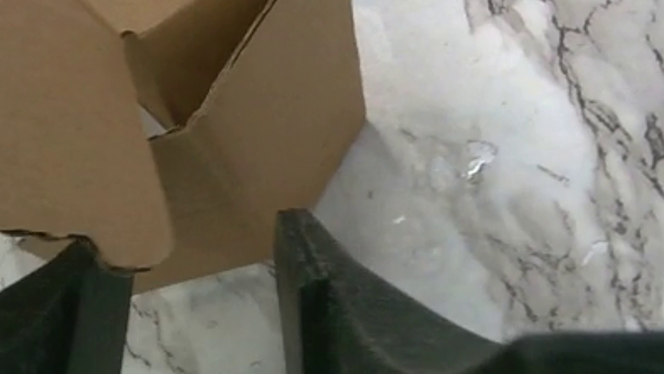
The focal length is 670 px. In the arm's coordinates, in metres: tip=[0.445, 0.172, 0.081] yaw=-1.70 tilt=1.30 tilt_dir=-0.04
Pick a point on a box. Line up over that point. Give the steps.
Box: pixel (12, 9)
Spot straight below the gripper: (204, 220)
Error right in the image ≈ -0.007 m
Error up in the image ≈ 0.014 m
Image right, in the arm's axes = (cos(yaw), sin(yaw)) = (cos(-1.70), sin(-1.70)) = (-0.129, -0.992)
Image up, in the arm's axes = (-sin(yaw), cos(yaw)) = (0.992, -0.129)
Move = error right × image right + error up × image up = -0.007 × (-0.129, -0.992) + 0.014 × (0.992, -0.129) = (0.015, 0.005) m
Goal = tip + move = (0.445, 0.172) + (0.015, 0.005) = (0.460, 0.177) m
Length of the move = √(0.015² + 0.005²) = 0.016 m
Already lined up (within 0.02 m)? 0.016 < 0.02, so yes
